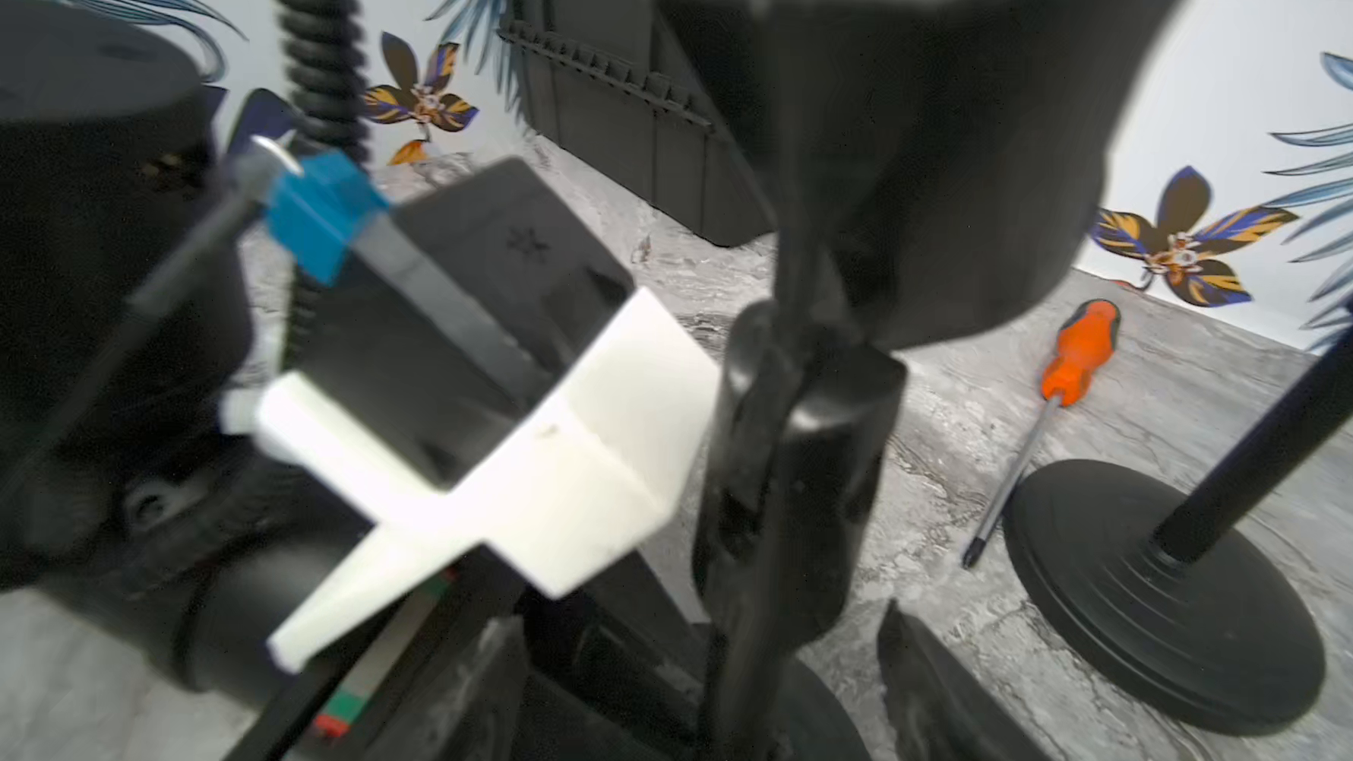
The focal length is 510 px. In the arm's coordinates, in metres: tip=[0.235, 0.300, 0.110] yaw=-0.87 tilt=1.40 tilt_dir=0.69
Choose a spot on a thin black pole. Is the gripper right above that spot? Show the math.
Thin black pole: at (1284, 453)
Going straight down, the gripper lands at: (710, 648)
Offset right in the image ≈ 0.205 m
Offset up in the image ≈ 0.083 m
Image right, in the arm's axes = (cos(yaw), sin(yaw)) = (cos(-0.87), sin(-0.87)) = (0.645, -0.764)
Image up, in the arm's axes = (-sin(yaw), cos(yaw)) = (0.764, 0.645)
Move = offset right × image right + offset up × image up = 0.205 × (0.645, -0.764) + 0.083 × (0.764, 0.645) = (0.196, -0.103) m
Target = tip + move = (0.235, 0.300) + (0.196, -0.103) = (0.431, 0.197) m
Length of the move = √(0.196² + (-0.103)²) = 0.221 m
Lined up (within 0.02 m)? 0.221 ≥ 0.02, so no
